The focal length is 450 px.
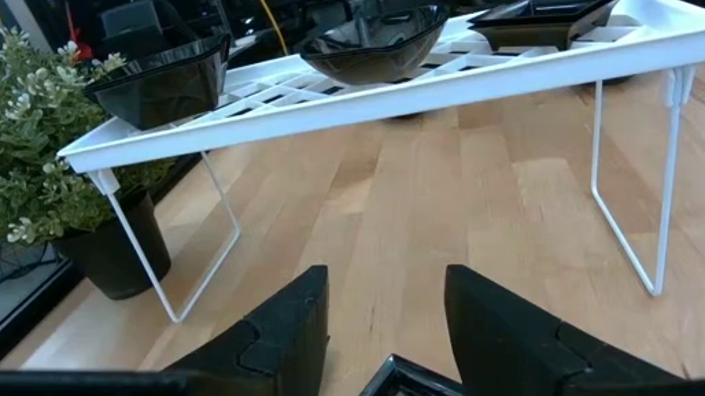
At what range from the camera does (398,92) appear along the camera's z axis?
221 mm

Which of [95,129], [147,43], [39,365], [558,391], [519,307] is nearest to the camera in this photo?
[558,391]

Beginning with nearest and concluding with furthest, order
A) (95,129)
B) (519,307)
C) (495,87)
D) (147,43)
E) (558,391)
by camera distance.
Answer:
(558,391) < (519,307) < (495,87) < (95,129) < (147,43)

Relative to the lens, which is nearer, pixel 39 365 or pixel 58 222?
pixel 58 222

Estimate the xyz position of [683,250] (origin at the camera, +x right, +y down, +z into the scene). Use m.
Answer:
(0.216, 0.034, 0.289)

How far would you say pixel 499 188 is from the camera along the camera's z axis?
406 mm

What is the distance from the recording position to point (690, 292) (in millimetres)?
260

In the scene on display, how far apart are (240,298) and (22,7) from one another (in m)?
4.250

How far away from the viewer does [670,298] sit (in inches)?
10.25

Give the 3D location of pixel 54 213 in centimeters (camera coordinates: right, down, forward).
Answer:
(-20.5, 1.0, 30.0)

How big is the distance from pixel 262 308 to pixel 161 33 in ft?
8.649

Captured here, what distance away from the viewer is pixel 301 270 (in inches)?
14.56

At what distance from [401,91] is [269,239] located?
249 millimetres

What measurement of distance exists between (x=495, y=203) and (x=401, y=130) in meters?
0.223

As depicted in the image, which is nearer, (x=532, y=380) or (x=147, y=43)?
(x=532, y=380)

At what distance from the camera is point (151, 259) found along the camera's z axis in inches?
15.27

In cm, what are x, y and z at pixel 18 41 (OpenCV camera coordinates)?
(-24.3, -11.4, 31.8)

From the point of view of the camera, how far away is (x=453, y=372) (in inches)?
9.91

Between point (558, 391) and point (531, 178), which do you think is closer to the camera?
point (558, 391)

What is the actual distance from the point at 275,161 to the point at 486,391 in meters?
0.539

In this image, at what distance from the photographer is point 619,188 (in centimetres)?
36.1

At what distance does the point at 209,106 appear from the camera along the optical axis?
29.4 centimetres

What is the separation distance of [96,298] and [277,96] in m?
0.272
